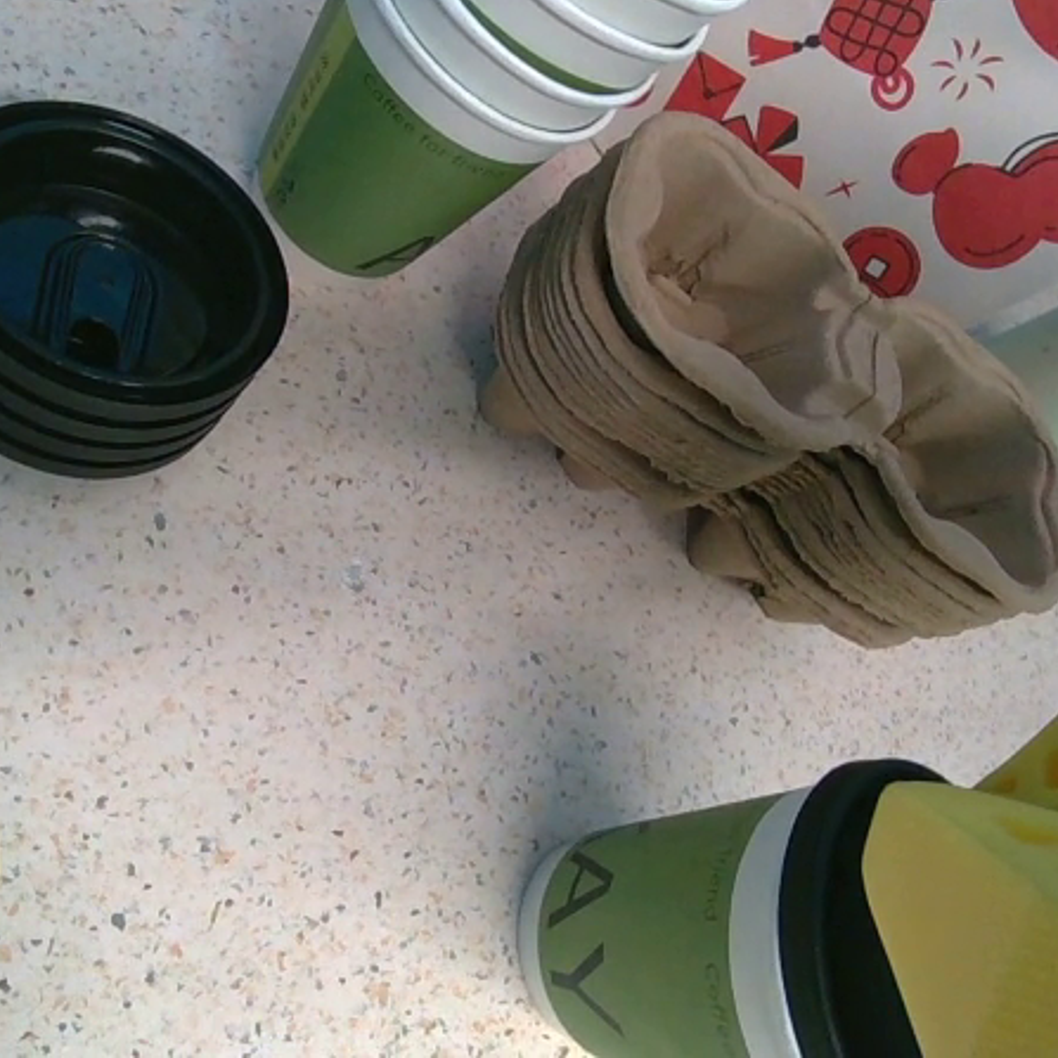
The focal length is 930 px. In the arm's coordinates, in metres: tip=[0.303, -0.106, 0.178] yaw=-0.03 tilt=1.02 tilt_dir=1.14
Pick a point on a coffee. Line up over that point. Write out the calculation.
Coffee: pixel (675, 940)
Going straight down, the gripper lands at: (65, 870)
Gap right in the picture ~ 0.126 m
Gap up in the picture ~ -0.014 m
Picture right, in the arm's axes = (cos(yaw), sin(yaw)) = (cos(-0.03), sin(-0.03)) = (1.000, -0.030)
Picture up, in the arm's axes = (-sin(yaw), cos(yaw)) = (0.030, 1.000)
Move = gap right * picture right + gap up * picture up = 0.126 * (1.000, -0.030) + (-0.014) * (0.030, 1.000) = (0.126, -0.018) m
Goal = tip + move = (0.303, -0.106) + (0.126, -0.018) = (0.429, -0.124) m
Length of the move = sqrt(0.126**2 + (-0.018)**2) = 0.127 m
Lined up before the move (within 0.02 m)? 0.127 >= 0.02, so no
